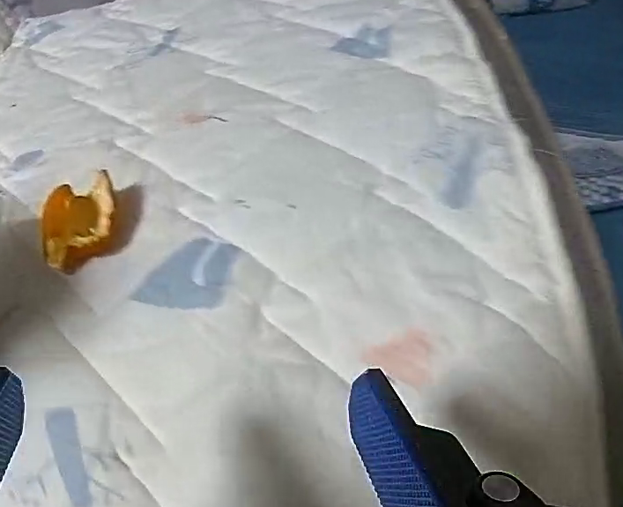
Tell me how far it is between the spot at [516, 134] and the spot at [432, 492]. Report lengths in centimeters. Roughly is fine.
22 cm
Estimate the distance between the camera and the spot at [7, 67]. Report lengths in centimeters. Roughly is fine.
38 cm
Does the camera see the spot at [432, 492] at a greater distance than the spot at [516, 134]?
No
